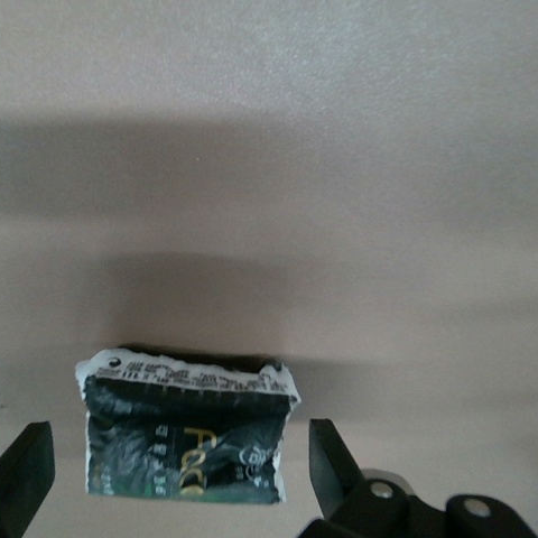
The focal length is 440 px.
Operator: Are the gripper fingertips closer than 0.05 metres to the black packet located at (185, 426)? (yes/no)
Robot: yes
